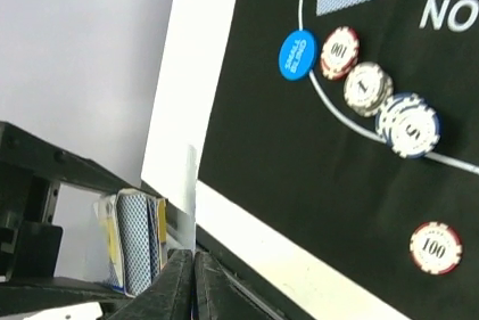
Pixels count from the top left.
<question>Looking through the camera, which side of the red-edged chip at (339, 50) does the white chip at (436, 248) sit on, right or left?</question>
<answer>right</answer>
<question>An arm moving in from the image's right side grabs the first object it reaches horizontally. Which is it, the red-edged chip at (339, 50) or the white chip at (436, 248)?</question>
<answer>the white chip</answer>
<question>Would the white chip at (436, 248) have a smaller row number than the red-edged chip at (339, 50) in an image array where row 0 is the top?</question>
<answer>no</answer>
